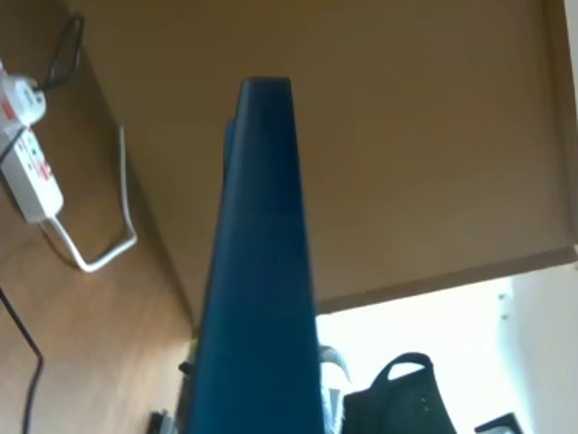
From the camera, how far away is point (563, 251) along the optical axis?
37.25 inches

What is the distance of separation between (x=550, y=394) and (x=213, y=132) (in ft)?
10.423

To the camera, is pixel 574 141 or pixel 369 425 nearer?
pixel 369 425

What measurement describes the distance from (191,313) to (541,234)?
69.8 cm

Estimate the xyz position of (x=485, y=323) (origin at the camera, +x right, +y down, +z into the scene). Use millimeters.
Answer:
(1192, 646, 3083)

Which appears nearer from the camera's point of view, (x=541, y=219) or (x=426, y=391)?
(x=426, y=391)

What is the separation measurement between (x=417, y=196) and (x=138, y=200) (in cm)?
51.0

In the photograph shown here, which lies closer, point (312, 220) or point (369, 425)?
point (369, 425)

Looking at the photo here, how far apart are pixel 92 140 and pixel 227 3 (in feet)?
1.066

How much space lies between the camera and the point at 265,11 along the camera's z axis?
85.5cm

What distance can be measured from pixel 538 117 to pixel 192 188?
0.628 m

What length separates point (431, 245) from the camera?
0.960 metres

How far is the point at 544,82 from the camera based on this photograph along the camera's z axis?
2.844ft

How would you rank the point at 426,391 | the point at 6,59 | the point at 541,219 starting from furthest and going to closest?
the point at 541,219 > the point at 6,59 > the point at 426,391

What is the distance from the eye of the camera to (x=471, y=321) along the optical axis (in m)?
3.082

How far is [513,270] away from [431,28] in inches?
18.07

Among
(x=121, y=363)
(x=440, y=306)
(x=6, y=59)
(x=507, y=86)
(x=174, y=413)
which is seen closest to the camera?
(x=6, y=59)

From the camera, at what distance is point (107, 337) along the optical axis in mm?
647

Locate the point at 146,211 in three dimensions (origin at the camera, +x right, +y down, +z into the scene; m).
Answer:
(-0.270, -0.010, 0.943)

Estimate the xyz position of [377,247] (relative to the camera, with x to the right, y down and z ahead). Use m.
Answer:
(0.167, 0.058, 0.964)

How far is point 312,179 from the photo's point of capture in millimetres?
928

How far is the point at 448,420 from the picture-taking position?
0.276 m

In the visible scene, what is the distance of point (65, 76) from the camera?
0.753 meters
